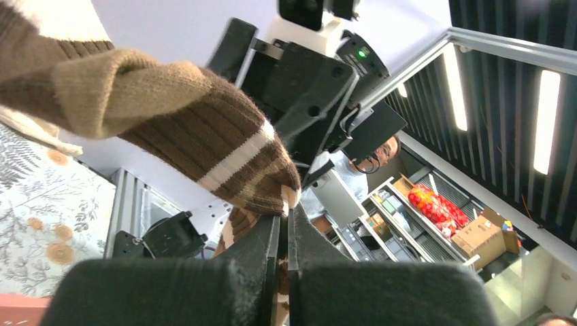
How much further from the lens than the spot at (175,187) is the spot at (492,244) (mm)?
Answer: The spot at (492,244) sits deeper in the scene than the spot at (175,187), by 2532 mm.
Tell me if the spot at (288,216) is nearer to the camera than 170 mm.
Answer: Yes
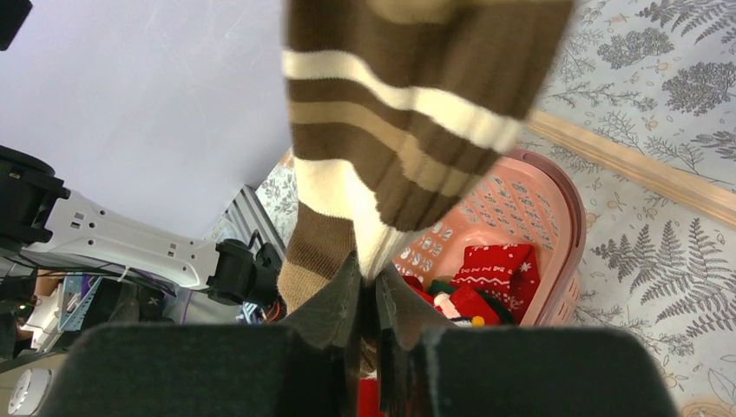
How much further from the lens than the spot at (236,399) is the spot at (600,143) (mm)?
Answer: The spot at (600,143) sits deeper in the scene than the spot at (236,399), by 342 mm.
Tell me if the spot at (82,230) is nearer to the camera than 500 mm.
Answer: Yes
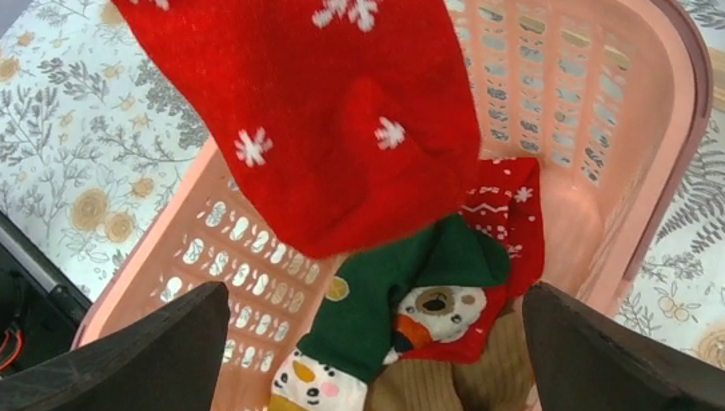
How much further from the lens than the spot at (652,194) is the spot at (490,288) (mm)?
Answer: The spot at (490,288) sits deeper in the scene than the spot at (652,194), by 130 mm.
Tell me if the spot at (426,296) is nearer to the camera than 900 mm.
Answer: Yes
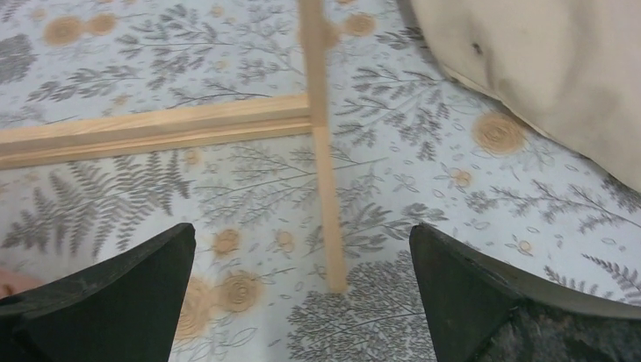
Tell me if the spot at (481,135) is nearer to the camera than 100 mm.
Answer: No
